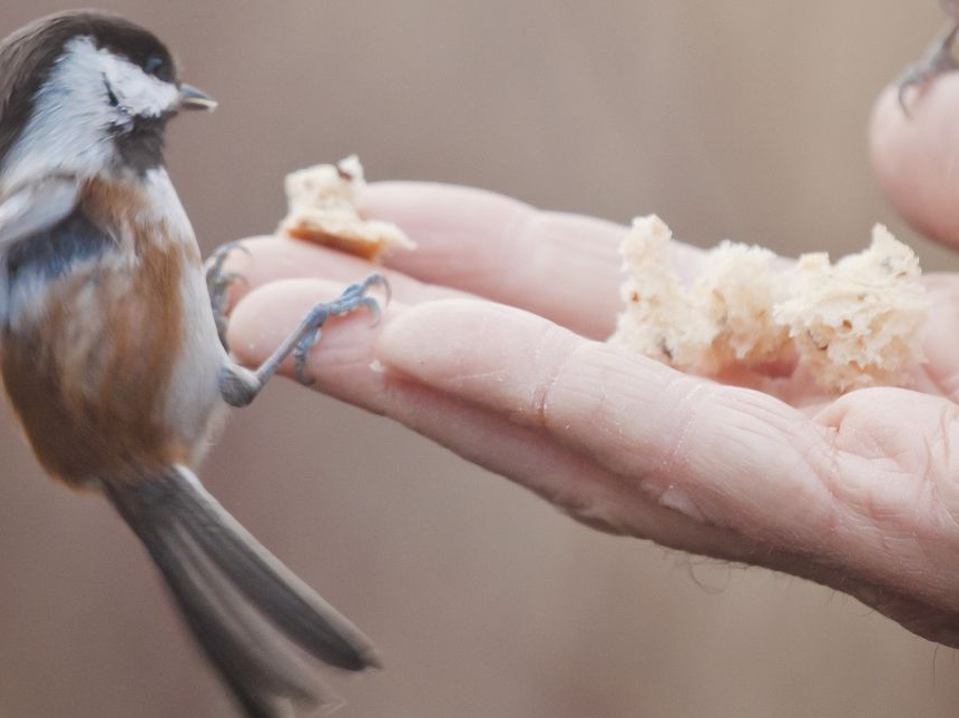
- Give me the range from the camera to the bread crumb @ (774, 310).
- 23.5 cm
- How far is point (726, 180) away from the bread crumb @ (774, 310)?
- 11.2 cm
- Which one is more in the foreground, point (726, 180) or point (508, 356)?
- Point (508, 356)
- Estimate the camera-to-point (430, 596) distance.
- 33.8 cm
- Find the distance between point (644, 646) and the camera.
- 33.0 cm
